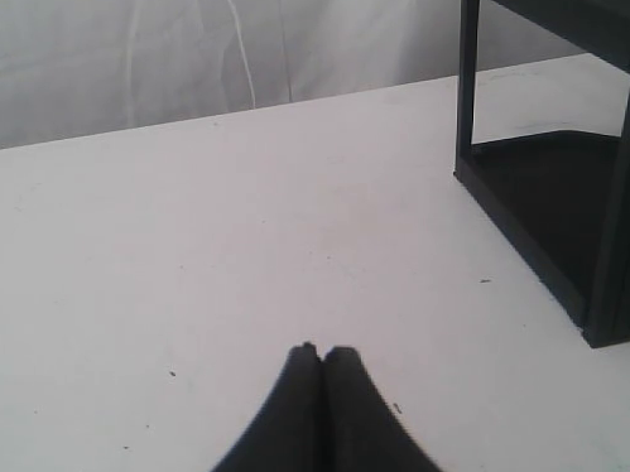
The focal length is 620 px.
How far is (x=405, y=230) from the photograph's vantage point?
51.8 cm

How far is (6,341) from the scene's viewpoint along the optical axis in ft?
1.444

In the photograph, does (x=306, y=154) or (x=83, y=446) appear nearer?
(x=83, y=446)

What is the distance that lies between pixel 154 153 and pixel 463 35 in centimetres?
36.7

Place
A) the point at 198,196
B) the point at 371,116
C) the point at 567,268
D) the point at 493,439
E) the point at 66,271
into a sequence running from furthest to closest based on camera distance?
1. the point at 371,116
2. the point at 198,196
3. the point at 66,271
4. the point at 567,268
5. the point at 493,439

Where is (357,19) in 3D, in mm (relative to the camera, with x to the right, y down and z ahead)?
(57, -290, 830)

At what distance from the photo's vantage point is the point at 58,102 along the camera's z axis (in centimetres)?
82.6

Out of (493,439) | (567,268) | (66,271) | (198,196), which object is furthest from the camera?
(198,196)

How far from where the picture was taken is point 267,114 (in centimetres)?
77.9

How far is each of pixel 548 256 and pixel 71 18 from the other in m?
0.645

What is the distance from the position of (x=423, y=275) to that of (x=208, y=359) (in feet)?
0.551

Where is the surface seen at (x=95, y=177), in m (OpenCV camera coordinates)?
(-0.234, -0.063, 0.662)

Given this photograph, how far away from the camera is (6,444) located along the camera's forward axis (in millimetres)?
357

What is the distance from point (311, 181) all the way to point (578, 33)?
312 millimetres

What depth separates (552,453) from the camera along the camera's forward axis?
0.318 meters

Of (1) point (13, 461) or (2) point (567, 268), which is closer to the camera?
(1) point (13, 461)

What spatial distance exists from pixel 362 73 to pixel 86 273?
0.509 m

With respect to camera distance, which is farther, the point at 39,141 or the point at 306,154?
the point at 39,141

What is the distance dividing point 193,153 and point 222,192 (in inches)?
4.31

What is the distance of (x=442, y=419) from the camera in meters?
0.342

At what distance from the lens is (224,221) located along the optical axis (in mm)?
558

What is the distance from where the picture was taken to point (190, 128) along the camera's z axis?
76.4cm

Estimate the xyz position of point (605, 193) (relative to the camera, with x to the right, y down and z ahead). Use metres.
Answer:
(0.237, -0.035, 0.511)
